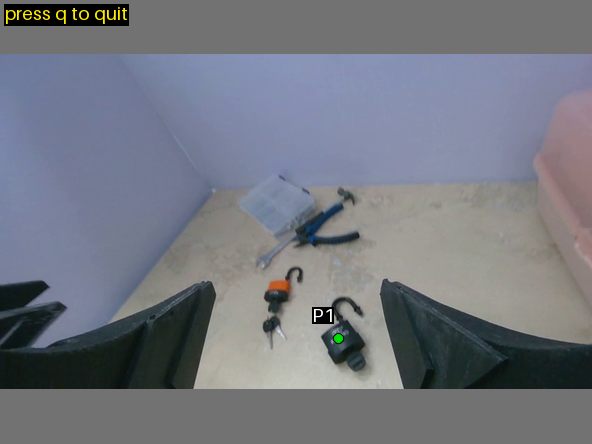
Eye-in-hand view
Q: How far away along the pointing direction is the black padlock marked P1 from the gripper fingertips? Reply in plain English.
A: Close to 4.5 inches.
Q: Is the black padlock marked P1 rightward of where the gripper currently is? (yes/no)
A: Yes
